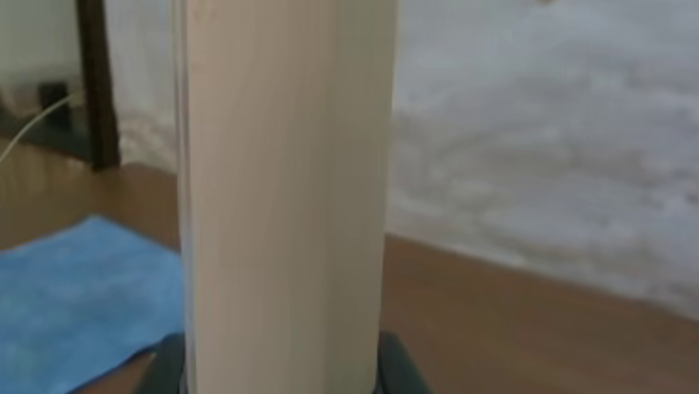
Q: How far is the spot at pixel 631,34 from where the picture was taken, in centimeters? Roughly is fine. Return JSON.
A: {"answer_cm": 50}
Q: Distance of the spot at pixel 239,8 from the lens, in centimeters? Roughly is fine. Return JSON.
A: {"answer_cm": 6}
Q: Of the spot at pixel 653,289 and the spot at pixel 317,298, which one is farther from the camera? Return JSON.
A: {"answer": "spot at pixel 653,289"}
